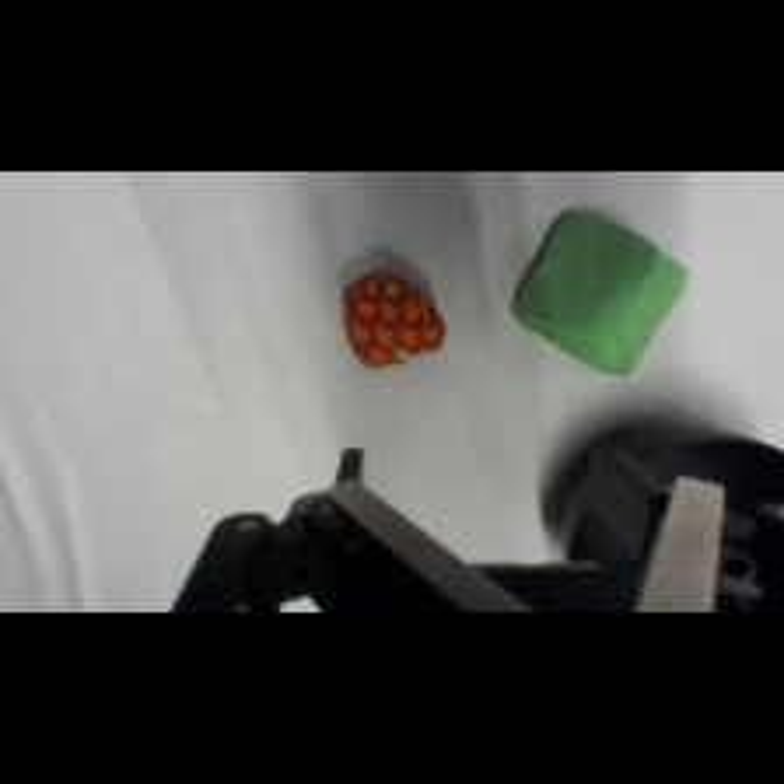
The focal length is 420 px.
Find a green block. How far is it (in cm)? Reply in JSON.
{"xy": [600, 292], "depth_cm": 26.3}
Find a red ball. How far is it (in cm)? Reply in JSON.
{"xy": [393, 320], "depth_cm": 25.6}
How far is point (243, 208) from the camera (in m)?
0.282
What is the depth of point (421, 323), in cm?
26.0
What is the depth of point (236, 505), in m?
0.365
